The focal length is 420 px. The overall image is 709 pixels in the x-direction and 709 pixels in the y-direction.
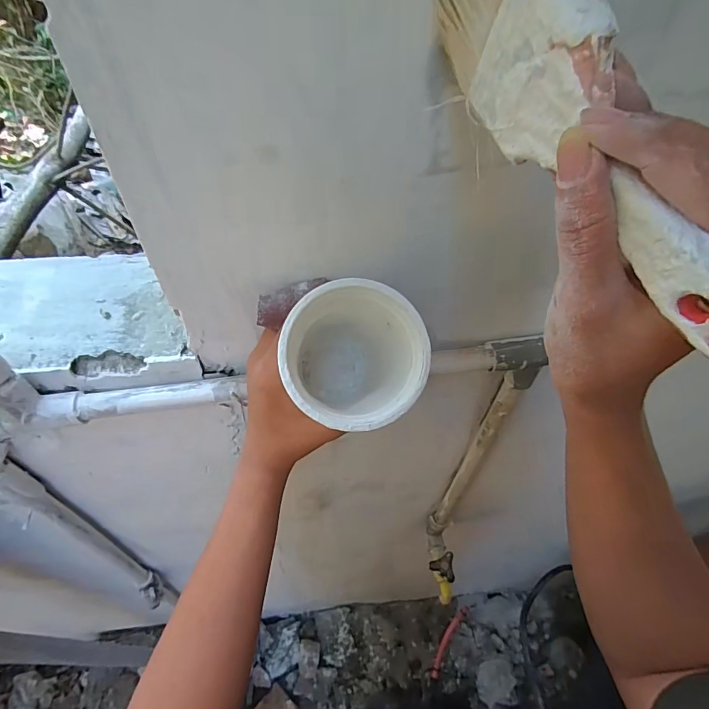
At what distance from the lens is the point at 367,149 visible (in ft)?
0.825

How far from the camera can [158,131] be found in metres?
0.226

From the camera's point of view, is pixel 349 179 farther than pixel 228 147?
Yes

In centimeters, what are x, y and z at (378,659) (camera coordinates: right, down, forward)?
(7.3, 91.8, 127.5)

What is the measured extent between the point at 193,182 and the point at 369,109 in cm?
11.0

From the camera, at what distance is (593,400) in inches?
8.03

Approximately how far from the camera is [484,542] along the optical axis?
4.592 ft

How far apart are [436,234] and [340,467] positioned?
0.369 m

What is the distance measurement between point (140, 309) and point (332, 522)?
0.503 m

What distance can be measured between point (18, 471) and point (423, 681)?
131.4 centimetres

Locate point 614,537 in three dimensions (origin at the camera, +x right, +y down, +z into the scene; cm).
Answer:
(15.4, 10.9, 25.1)

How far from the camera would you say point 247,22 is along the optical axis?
0.201 m

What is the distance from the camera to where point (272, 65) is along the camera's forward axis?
8.42 inches

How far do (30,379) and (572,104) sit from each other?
0.417 meters

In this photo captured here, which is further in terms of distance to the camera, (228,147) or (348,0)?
(228,147)

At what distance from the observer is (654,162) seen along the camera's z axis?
13.9cm

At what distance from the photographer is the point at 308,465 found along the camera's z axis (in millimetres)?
563

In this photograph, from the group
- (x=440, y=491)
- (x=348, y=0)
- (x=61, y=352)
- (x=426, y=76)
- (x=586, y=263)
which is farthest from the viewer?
(x=440, y=491)

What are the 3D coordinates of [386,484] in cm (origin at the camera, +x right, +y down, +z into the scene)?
(4.9, 19.8, 64.8)

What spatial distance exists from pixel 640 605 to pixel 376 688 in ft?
4.197

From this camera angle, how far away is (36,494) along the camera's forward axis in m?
0.478

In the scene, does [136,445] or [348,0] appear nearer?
[348,0]

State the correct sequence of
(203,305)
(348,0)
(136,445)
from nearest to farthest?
(348,0) < (203,305) < (136,445)
